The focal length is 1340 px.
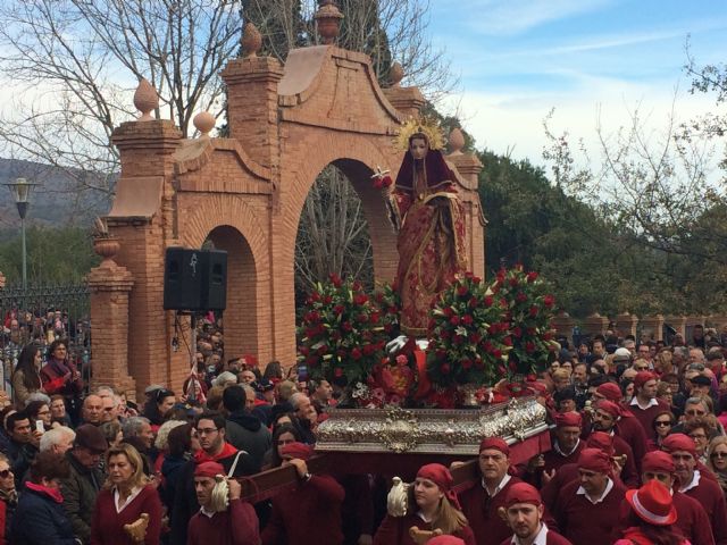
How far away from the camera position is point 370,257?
1305 inches

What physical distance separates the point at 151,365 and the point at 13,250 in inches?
1476

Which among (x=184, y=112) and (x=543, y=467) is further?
(x=184, y=112)

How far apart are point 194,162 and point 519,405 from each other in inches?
364

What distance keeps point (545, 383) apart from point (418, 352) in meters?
4.20

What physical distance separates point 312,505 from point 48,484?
179 cm

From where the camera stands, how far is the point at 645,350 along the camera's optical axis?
20.2 meters

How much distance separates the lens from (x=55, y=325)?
17750 millimetres

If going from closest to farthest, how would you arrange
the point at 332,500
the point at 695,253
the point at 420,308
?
1. the point at 332,500
2. the point at 420,308
3. the point at 695,253

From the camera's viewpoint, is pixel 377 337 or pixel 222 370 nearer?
pixel 377 337

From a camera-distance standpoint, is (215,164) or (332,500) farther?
(215,164)

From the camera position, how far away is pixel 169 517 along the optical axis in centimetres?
907

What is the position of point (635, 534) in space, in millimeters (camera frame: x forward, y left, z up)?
(6609, -1341, -1290)

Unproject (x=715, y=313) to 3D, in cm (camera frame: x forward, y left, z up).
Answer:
(3200, -839, -99)

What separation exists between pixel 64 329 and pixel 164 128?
3007mm

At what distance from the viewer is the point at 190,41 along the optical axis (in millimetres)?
30234

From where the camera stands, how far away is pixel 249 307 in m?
20.0

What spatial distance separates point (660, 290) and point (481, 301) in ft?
70.7

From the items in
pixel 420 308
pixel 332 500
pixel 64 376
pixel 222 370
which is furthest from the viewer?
pixel 222 370

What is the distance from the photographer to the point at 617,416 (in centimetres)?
1014

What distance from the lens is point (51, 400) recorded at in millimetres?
11766

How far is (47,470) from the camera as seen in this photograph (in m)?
7.82

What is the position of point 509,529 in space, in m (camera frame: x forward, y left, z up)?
(8.05, -0.88, -1.54)
